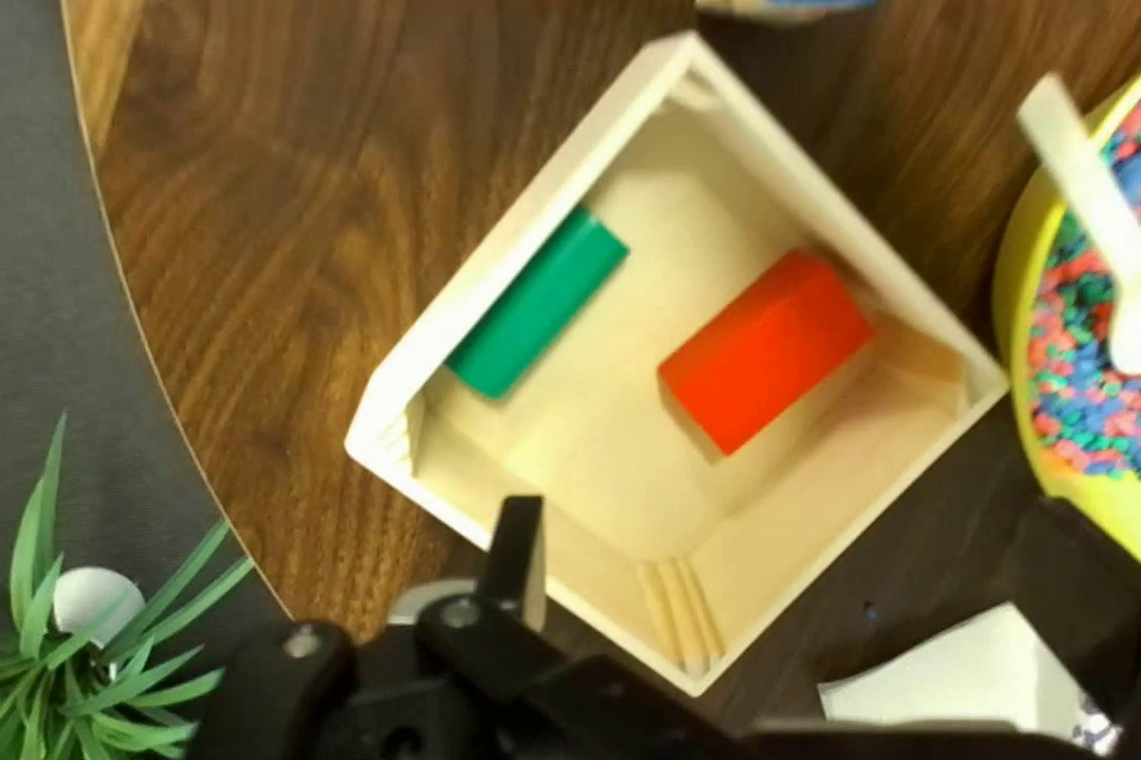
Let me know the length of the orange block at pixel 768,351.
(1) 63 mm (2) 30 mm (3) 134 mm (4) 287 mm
1
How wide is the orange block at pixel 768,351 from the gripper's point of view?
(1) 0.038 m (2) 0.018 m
1
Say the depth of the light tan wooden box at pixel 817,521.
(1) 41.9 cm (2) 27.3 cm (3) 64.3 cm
2
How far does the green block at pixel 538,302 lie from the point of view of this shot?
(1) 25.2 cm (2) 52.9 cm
1
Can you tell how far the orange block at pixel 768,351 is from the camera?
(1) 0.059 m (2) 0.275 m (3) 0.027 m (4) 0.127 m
2
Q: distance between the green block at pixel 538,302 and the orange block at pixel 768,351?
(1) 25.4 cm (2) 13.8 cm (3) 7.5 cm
3
